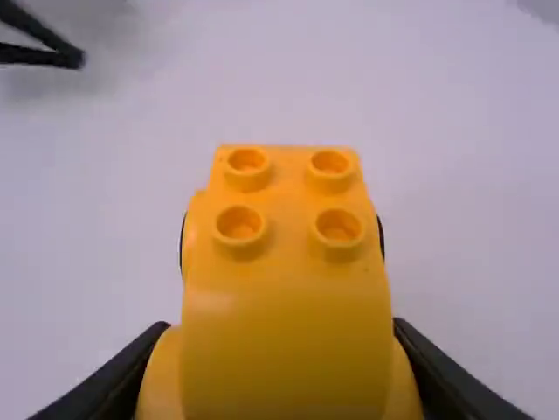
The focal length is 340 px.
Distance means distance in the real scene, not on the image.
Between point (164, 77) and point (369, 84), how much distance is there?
6.65 inches

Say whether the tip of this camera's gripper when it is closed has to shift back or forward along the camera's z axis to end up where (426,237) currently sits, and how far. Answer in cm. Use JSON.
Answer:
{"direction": "forward", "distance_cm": 13.2}

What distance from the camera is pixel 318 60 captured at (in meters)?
0.289

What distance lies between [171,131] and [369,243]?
23.5 cm

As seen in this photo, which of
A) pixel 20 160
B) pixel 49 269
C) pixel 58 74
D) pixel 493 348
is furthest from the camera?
pixel 58 74

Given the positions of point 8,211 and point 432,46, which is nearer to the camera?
point 8,211

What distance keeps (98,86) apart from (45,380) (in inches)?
8.62

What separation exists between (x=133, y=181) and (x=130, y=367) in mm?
203

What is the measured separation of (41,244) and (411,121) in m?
0.280

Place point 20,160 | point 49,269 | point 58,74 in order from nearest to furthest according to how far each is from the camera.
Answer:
point 49,269, point 20,160, point 58,74

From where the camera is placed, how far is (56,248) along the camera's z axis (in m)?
0.227

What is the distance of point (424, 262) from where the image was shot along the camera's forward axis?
0.723 feet

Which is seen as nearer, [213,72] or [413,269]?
[413,269]

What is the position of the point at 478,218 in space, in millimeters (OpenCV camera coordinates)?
(135, 3, 232)

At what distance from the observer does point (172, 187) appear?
0.244 meters

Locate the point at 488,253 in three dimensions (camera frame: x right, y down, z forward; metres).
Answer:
(0.136, 0.026, 0.222)

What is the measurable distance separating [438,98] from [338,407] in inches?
10.86

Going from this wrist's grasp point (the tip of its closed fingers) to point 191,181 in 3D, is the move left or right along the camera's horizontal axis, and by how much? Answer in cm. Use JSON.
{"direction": "left", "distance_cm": 6.4}

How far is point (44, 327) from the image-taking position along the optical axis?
0.679ft

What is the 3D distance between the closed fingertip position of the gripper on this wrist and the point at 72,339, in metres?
0.172

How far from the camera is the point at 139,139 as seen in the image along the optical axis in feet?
0.851

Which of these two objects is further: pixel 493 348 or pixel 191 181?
pixel 191 181

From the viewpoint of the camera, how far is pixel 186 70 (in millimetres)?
286

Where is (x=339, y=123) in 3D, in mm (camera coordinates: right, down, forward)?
(45, -69, 263)

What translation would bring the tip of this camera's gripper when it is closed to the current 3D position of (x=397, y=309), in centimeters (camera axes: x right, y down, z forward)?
(7.1, 2.3, 11.4)

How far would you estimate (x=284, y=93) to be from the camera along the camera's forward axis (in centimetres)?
27.6

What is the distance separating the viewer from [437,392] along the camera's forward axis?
6.4 cm
